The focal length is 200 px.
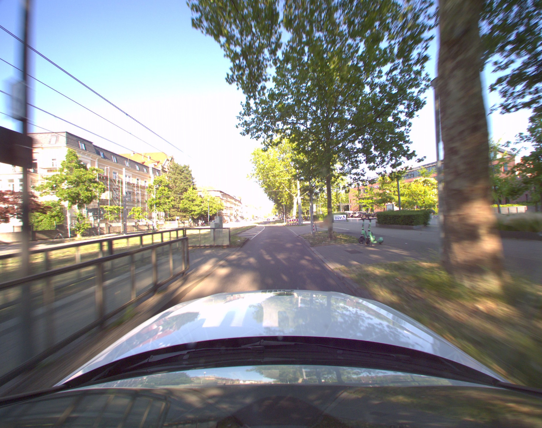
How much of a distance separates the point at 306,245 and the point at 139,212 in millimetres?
47582

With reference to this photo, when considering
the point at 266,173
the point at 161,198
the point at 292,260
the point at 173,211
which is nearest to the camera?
the point at 292,260

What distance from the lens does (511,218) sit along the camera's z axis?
8.23 m

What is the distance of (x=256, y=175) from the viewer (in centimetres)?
3595

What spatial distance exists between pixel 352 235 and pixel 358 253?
634 centimetres

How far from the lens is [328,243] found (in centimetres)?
968

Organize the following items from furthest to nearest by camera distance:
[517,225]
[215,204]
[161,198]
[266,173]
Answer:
1. [215,204]
2. [161,198]
3. [266,173]
4. [517,225]

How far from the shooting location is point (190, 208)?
53.7 meters

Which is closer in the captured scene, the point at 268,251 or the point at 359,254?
the point at 359,254

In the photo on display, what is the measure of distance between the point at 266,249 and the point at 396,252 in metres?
4.95

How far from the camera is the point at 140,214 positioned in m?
54.9

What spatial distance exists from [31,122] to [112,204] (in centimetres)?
5501

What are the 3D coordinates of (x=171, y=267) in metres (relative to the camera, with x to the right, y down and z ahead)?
(-2.35, 1.23, 4.61)

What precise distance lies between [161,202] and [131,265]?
41710 millimetres

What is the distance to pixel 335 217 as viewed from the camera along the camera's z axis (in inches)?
1329

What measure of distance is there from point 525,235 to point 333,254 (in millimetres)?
7499

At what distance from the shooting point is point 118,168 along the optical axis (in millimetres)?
47942

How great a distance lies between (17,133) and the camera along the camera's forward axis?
2.07m

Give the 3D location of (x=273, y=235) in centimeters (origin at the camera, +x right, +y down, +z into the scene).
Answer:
(-12, 172, 1550)

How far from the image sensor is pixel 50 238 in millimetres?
24939

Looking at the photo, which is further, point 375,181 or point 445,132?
point 375,181

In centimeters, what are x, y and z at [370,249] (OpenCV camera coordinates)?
(366, 138, 772)
